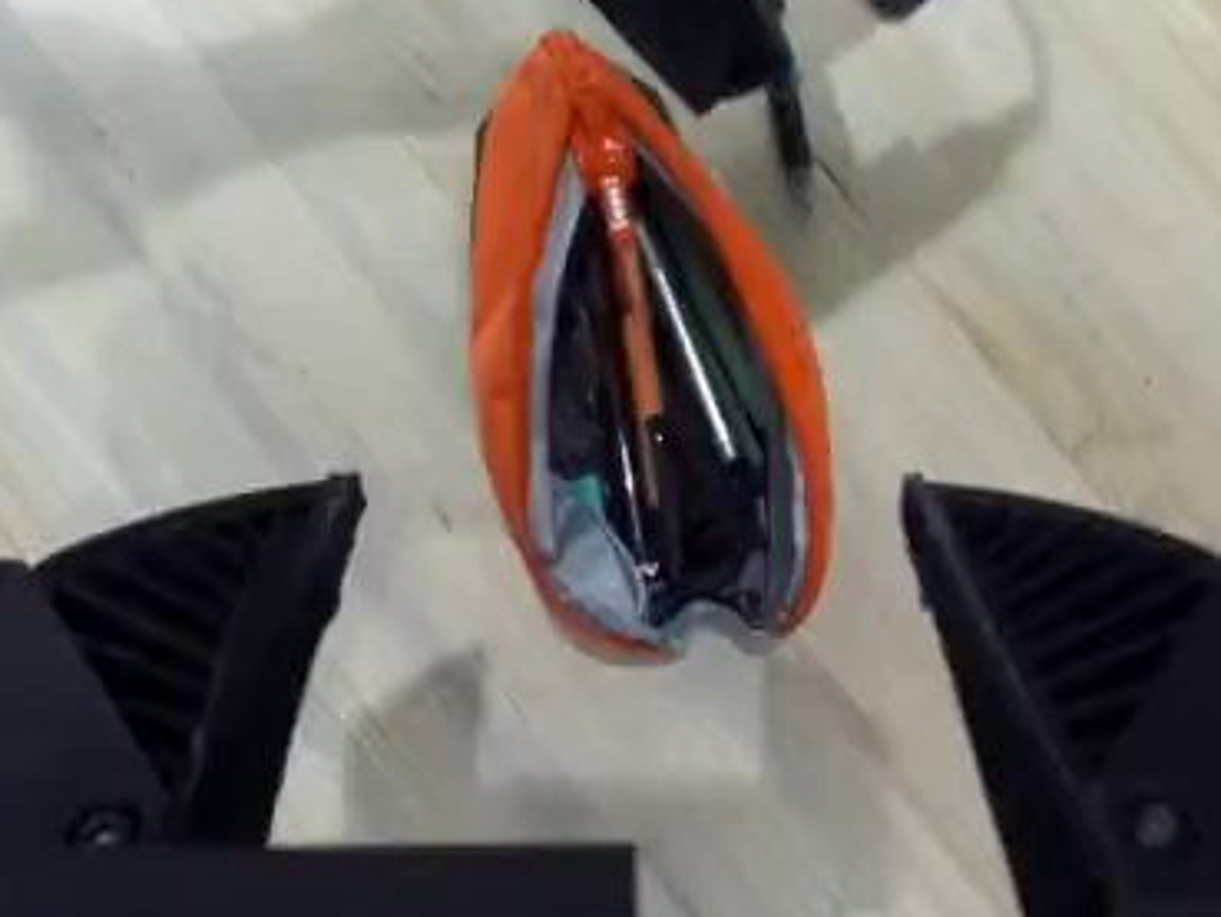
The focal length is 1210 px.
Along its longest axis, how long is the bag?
approx. 20.2 centimetres
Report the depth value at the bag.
approx. 43.9 centimetres
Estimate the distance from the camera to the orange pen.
approx. 40.9 centimetres
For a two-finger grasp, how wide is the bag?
approx. 11.3 centimetres
